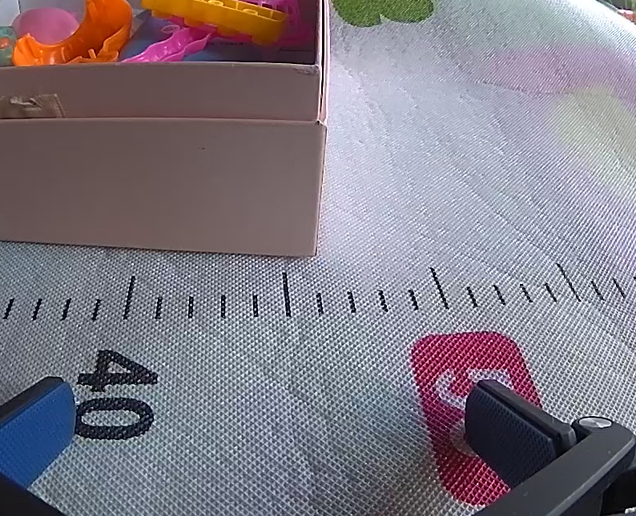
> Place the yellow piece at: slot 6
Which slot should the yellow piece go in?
The yellow piece should go in slot 6.
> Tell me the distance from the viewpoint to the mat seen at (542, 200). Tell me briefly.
Approximately 24.0 cm.
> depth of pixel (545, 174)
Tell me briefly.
25.6 cm, roughly.
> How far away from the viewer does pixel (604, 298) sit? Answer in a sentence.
I'd estimate 19.5 cm.
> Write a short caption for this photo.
Box of colorful plastic pieces on a mat
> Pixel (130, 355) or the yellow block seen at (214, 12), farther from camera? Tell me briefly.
The yellow block seen at (214, 12), by depth.
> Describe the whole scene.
A pale pink box holding bright plastic pieces sits on a light woven mat printed with ruler marks and numbers. Two gripper fingers reach in from the lower corners. A green printed shape and soft colored patches show on the mat toward the top right.
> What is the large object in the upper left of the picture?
It is a pale pink box with colorful plastic pieces inside.
